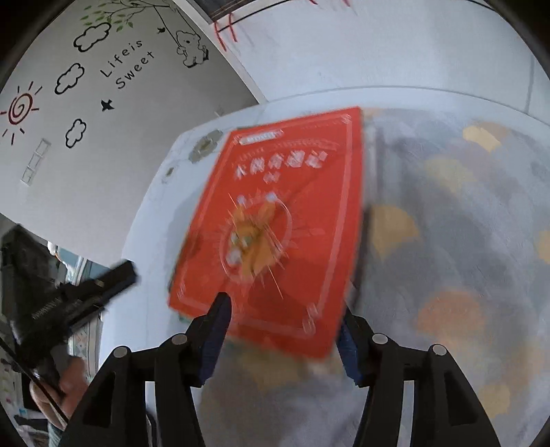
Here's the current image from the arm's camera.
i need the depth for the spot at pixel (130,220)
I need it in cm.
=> 109.8
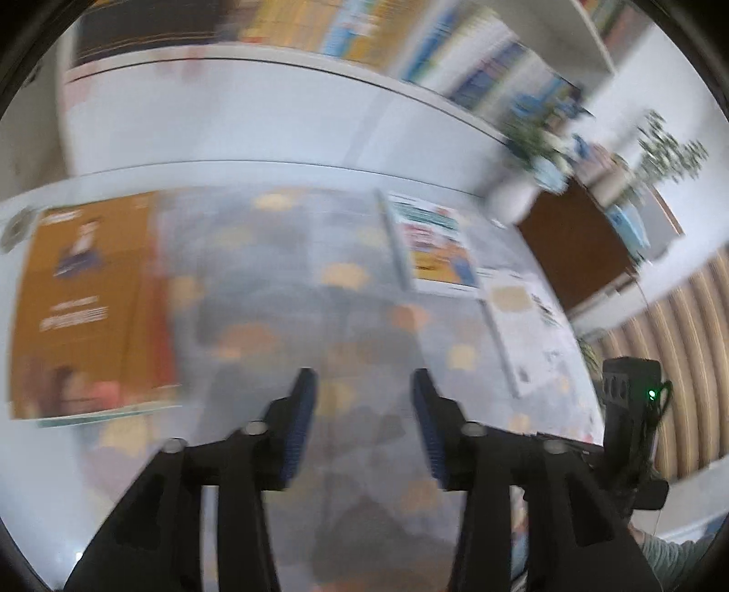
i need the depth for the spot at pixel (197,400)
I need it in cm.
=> 19.5
